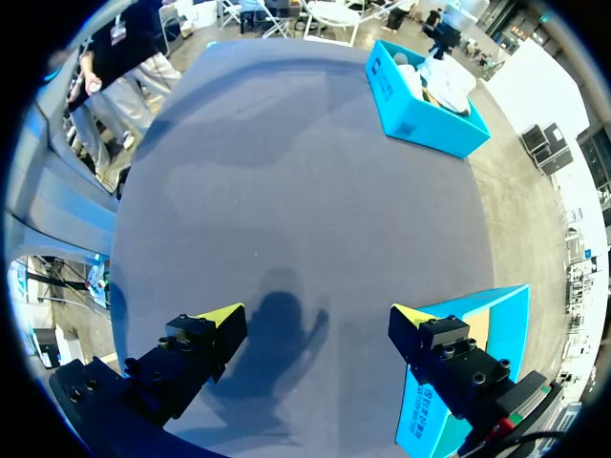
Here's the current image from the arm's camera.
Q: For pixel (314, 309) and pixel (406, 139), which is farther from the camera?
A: Pixel (406, 139)
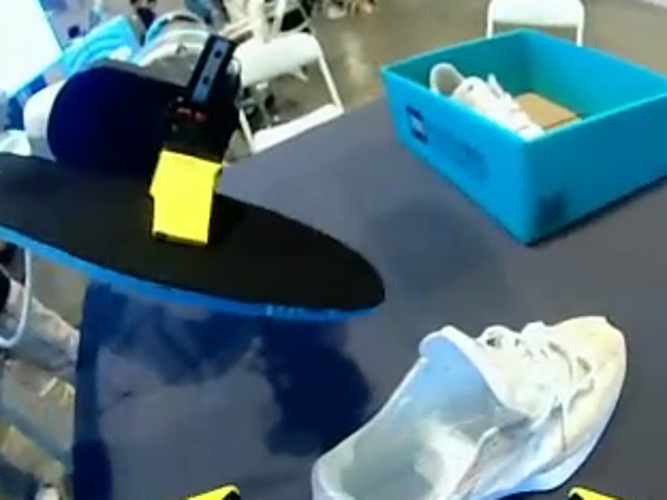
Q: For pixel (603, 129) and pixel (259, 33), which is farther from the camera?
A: Pixel (259, 33)
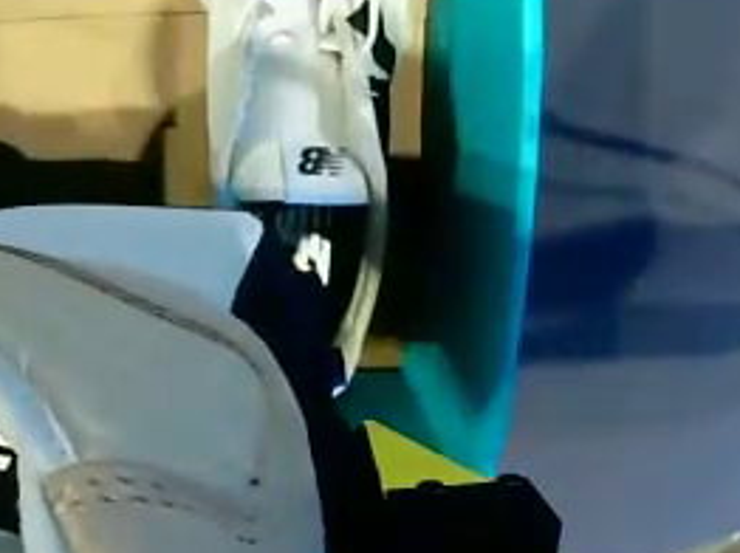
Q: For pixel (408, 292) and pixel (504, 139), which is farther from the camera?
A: Pixel (408, 292)
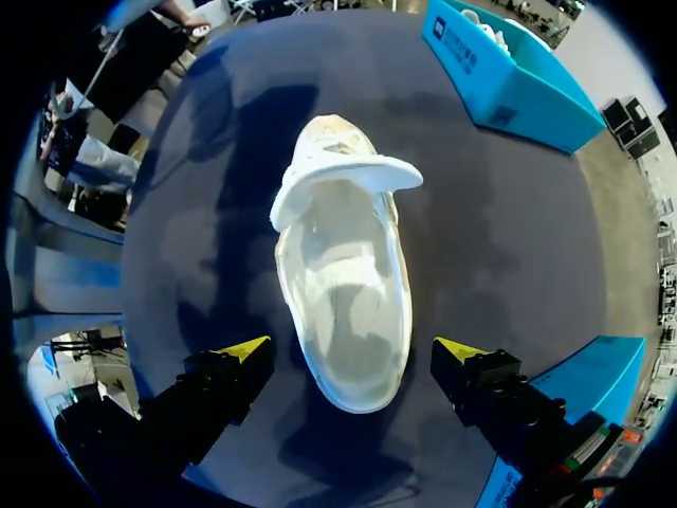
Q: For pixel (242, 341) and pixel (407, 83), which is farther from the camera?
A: Pixel (407, 83)
